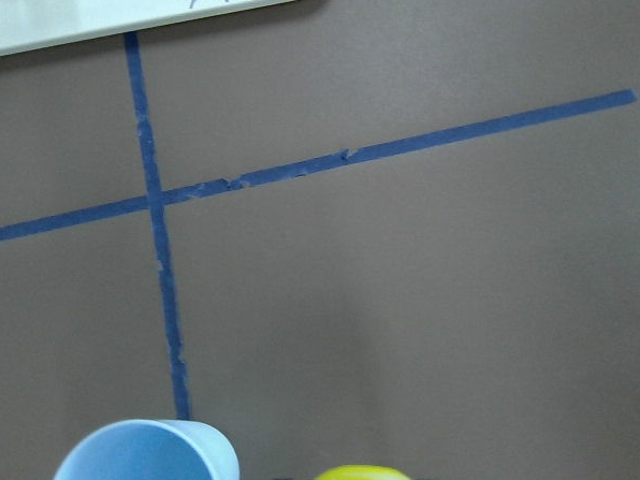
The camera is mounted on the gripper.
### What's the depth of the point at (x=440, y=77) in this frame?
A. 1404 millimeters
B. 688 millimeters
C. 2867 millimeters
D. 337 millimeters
D

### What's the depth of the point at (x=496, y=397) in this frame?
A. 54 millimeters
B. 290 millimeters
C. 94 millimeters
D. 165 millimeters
B

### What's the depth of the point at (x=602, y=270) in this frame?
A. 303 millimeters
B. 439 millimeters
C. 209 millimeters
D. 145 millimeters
A

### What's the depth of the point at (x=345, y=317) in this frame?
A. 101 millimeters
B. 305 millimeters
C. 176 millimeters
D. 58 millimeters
B

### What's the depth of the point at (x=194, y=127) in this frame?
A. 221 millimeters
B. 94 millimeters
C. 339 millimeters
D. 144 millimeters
C

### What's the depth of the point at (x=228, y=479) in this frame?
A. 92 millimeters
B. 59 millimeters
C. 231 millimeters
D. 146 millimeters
C

